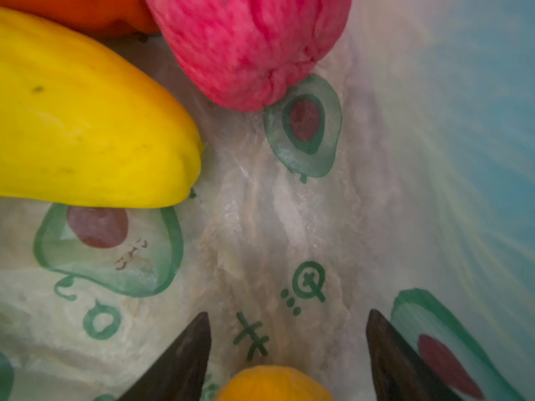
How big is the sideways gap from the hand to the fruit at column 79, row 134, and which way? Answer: Left by 5.9 centimetres
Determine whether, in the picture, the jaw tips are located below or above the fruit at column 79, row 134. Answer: Below
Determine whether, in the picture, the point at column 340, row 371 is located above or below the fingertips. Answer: Below
